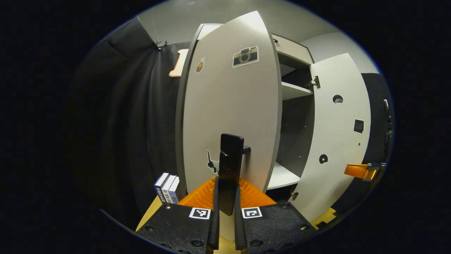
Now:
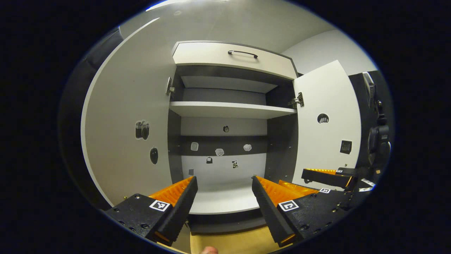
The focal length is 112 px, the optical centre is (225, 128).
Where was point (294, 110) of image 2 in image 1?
[311, 92]
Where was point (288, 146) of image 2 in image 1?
[303, 126]
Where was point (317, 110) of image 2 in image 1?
[333, 92]
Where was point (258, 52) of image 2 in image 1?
[279, 38]
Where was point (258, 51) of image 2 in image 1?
[279, 38]
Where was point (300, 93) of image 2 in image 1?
[316, 76]
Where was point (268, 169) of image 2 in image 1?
[281, 150]
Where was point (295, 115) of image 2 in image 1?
[312, 96]
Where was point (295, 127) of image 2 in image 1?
[311, 107]
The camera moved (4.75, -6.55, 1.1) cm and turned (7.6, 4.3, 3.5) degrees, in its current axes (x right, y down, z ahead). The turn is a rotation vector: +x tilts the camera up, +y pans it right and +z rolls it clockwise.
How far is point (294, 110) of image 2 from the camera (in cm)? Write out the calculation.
In image 1: (311, 92)
Lens distortion: too large to triangulate
Depth by eye: about 39.5 cm
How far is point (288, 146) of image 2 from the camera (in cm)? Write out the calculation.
In image 1: (303, 126)
Lens distortion: too large to triangulate
Depth by eye: about 44.4 cm
